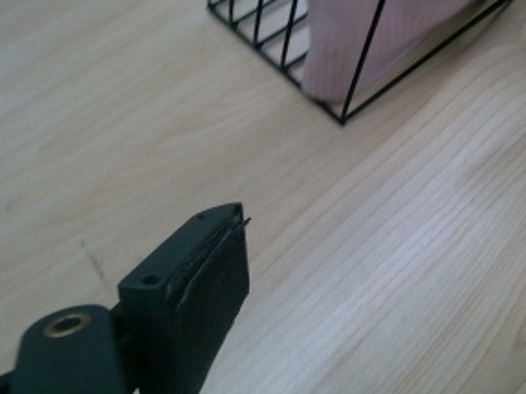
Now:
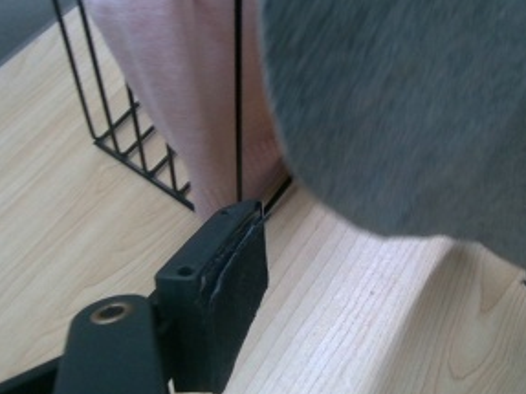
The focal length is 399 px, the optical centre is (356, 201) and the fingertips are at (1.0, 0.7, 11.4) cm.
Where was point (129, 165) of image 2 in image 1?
[238, 33]
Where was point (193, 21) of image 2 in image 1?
out of view
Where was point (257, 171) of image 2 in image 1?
[389, 43]
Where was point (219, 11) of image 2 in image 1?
out of view
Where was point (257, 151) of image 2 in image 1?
[395, 21]
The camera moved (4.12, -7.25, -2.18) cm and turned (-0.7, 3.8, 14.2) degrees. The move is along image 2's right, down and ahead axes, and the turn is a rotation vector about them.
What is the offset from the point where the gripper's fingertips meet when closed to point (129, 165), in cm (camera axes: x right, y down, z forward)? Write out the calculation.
In image 1: (238, 33)
Lens distortion: small
Corrected for the turn = (238, 33) rotated by (0.7, -3.8, -14.2) degrees = (168, 61)
Parallax in y = 61 - 165 = -104 px
Pixels from centre = 61 - 201 = -140 px
Depth = (focal length * move down - pixels from centre * move ahead) / parallax = (399 * (-7.25) - (-140) * (-2.18)) / (-104) = (-2892.75 - 305.2) / (-104) = -3197.95 / (-104) = 30.7 cm
Right of the camera: about -17.6 cm
Down from the camera: about -2.8 cm
Offset = (right, down, depth) - fingertips = (-17.6, -2.8, 30.7) - (1.0, 0.7, 11.4) = (-18.6, -3.5, 19.3) cm
Is that point where the fingertips would close? no
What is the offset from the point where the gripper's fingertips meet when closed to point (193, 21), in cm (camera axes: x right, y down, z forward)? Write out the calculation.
In image 1: out of view, so can't triangulate
Depth: about 16.5 cm
Right of the camera = (x - centre x) * depth / focal length = (193 - 356) * 16.5 / 399 = -6.7 cm
Down from the camera = (y - centre y) * depth / focal length = (21 - 201) * 16.5 / 399 = -7.4 cm
Offset = (right, down, depth) - fingertips = (-6.7, -7.4, 16.5) - (1.0, 0.7, 11.4) = (-7.7, -8.1, 5.1) cm
Is that point where the fingertips would close? no
